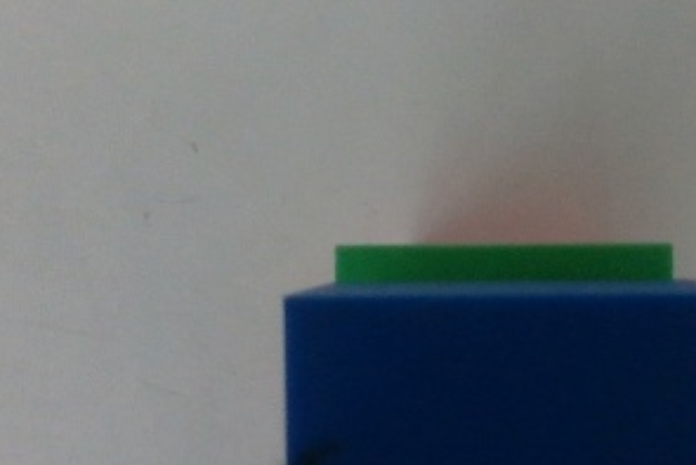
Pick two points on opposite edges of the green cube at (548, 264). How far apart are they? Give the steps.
True size ≈ 7.9 cm
Edges: (336, 264), (673, 264)
Size in the image = 673 − 336 = 337 px
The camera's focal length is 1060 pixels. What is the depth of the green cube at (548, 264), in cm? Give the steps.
Distance = focal length × true size / size in the image = 1060 × 7.9 / 337 = 24.8 cm
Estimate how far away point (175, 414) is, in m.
0.250
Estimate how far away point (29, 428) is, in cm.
25.0
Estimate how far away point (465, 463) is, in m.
0.103
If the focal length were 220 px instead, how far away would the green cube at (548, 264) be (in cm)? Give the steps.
Distance = focal length × true size / size in the image = 220 × 7.9 / 337 = 5.2 cm
